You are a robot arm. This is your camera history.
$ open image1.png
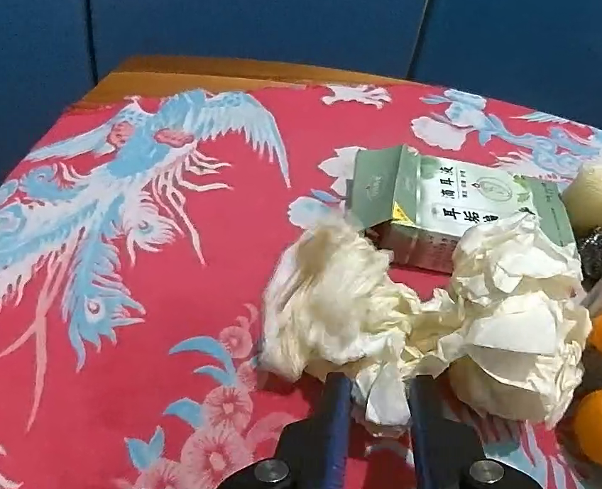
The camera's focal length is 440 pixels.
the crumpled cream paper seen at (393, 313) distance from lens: 124 mm
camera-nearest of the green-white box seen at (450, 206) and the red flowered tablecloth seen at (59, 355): the red flowered tablecloth
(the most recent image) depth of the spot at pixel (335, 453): 84 mm
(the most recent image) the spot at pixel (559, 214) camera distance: 177 mm
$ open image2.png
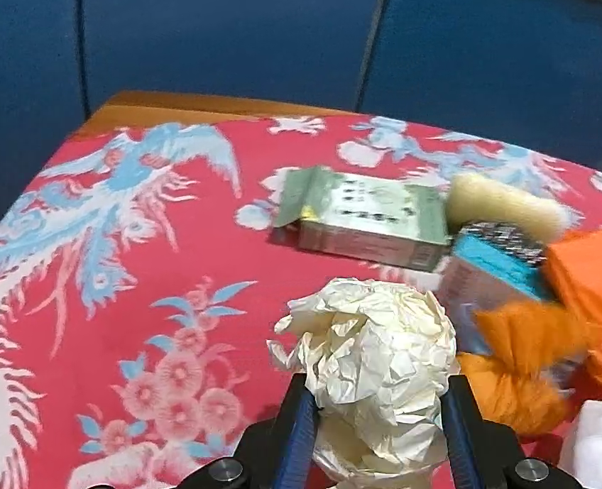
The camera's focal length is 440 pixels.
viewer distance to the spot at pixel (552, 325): 170 mm
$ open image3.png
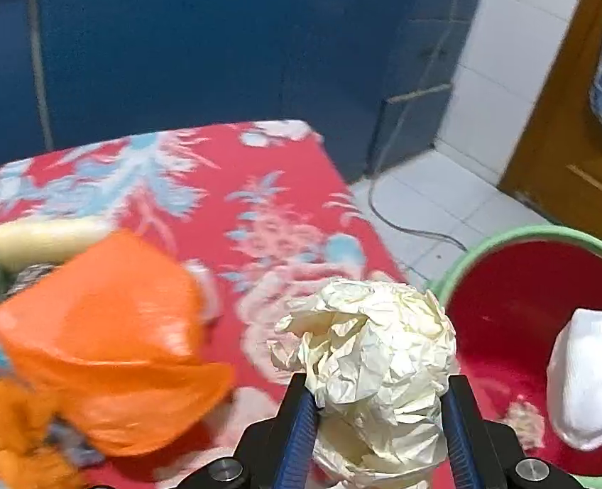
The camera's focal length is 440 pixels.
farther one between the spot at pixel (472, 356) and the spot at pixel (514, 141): the spot at pixel (514, 141)
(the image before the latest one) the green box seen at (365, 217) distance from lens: 257 mm
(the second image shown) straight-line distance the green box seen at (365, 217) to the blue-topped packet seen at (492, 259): 82 mm
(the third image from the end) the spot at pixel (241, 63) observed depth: 330 mm
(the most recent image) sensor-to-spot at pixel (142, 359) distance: 171 mm
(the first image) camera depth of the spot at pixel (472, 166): 198 mm
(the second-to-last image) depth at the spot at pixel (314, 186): 273 mm
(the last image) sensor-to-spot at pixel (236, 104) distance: 796 mm
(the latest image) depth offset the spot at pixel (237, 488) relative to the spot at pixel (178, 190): -266 mm
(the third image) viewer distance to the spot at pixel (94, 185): 336 mm
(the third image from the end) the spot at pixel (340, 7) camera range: 439 mm
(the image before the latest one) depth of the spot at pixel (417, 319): 112 mm
